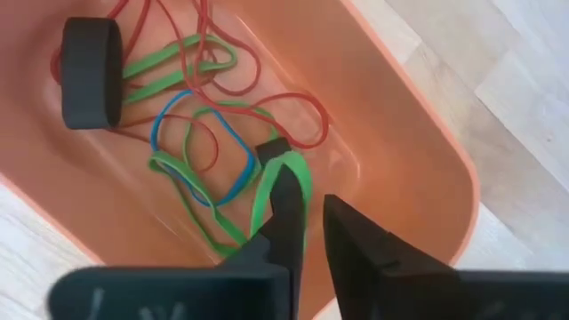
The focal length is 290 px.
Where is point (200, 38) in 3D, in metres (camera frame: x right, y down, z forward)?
(-0.045, -0.066, 0.158)

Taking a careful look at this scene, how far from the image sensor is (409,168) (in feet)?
0.432

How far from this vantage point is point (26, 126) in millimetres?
143

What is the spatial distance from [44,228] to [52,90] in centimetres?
8.1

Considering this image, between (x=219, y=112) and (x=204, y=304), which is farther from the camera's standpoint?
(x=219, y=112)

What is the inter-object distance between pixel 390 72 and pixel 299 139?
80 mm

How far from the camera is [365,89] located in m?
0.121

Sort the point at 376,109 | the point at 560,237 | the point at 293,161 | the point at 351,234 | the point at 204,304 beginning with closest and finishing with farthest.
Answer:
the point at 204,304 → the point at 351,234 → the point at 376,109 → the point at 293,161 → the point at 560,237

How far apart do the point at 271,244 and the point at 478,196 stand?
0.282ft

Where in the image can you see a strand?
(301,173)

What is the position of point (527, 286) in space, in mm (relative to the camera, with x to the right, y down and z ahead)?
(29, 15, 34)

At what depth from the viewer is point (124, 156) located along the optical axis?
0.164 m

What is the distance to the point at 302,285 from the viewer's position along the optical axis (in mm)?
155

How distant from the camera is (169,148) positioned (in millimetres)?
165

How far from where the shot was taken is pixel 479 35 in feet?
0.592

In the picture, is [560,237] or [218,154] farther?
[560,237]

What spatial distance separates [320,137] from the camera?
17.4 cm

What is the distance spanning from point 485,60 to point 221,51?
6.52 inches
